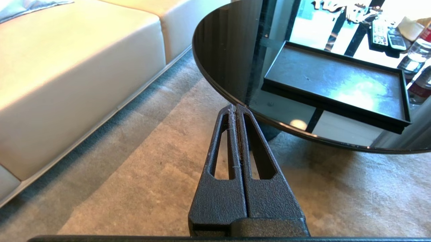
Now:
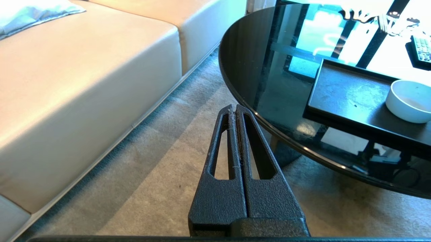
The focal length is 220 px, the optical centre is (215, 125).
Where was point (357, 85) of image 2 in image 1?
[313, 63]
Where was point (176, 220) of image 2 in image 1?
[155, 191]
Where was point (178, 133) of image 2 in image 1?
[162, 117]
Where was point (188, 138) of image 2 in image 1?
[170, 121]
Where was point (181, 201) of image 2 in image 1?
[162, 176]
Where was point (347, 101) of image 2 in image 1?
[301, 75]
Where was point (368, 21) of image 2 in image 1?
[336, 10]
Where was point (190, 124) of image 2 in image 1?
[173, 109]
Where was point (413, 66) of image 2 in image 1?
[369, 48]
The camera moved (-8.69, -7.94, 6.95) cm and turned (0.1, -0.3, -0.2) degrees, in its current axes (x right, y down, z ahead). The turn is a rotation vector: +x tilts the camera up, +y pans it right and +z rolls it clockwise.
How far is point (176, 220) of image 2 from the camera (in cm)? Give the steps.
Match in image 1: (155, 191)
Lens distortion: small
Without the rotation = (155, 191) rotated by (-0.1, 0.3, 0.2) degrees = (156, 191)
Disparity in y = 191 - 220 = -29 px
Pixels from centre = 191 - 125 = 66 px
Depth = (focal length × move down - pixels from centre × move ahead) / disparity = (220 × (-7.94) - 66 × 6.95) / (-29) = (-1746.8 - 458.7) / (-29) = -2205.5 / (-29) = 76.1 cm
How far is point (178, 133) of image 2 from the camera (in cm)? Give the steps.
Match in image 1: (162, 117)
Lens distortion: small
Without the rotation = (162, 117) rotated by (-0.1, 0.3, 0.2) degrees = (163, 117)
Disparity in y = 117 - 133 = -16 px
Pixels from centre = 117 - 125 = -8 px
Depth = (focal length × move down - pixels from centre × move ahead) / disparity = (220 × (-7.94) - (-8) × 6.95) / (-16) = (-1746.8 - (-55.6)) / (-16) = -1691.2 / (-16) = 105.7 cm
